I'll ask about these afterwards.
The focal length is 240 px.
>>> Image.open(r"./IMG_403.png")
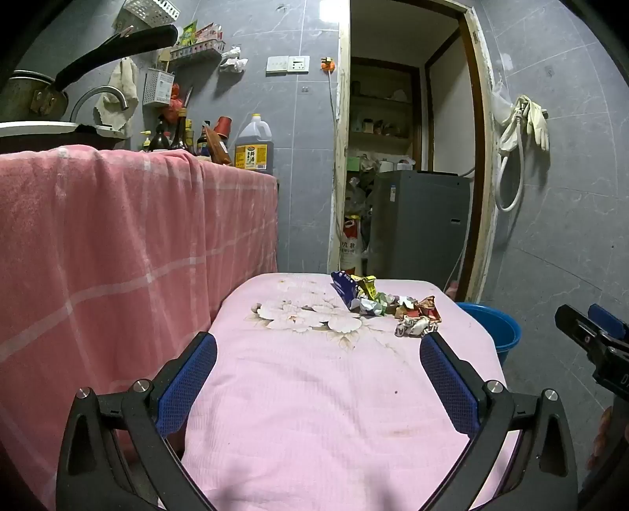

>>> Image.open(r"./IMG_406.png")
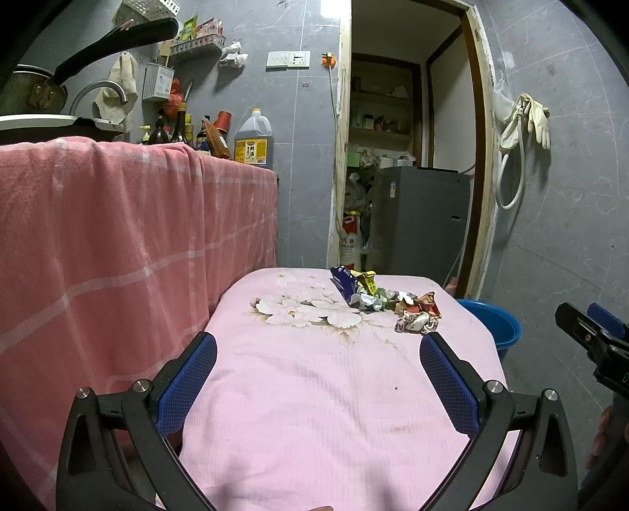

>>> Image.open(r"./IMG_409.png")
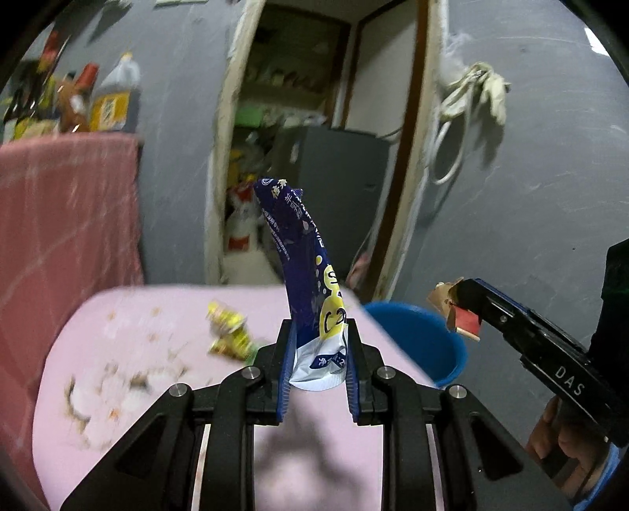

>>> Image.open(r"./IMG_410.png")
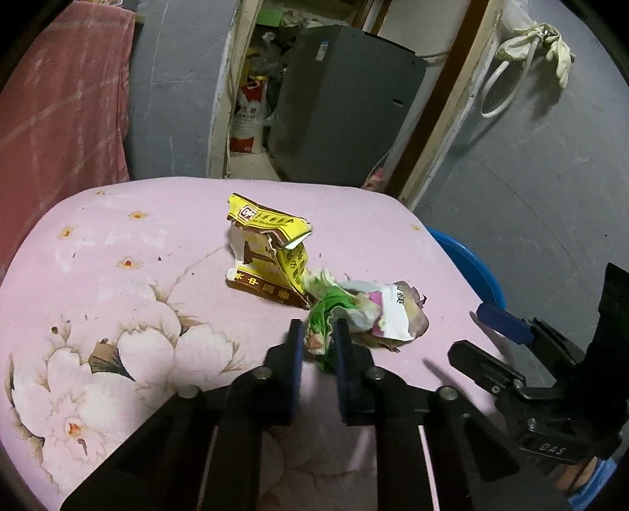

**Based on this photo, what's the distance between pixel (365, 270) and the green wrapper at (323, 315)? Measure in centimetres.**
approx. 7.8 centimeters

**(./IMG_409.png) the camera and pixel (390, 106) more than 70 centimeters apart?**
yes

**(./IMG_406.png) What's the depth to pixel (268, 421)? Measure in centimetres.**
approx. 18.8 centimeters

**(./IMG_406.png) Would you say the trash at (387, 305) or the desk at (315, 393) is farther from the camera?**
the trash

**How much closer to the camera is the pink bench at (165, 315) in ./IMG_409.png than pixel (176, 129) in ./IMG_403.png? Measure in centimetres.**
36.1 centimeters

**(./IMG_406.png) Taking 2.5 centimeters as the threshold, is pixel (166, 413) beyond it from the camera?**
yes

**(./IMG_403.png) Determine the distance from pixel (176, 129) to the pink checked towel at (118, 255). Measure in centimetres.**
approx. 73.2 centimeters

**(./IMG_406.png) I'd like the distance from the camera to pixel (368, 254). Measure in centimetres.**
approx. 180.7 centimeters

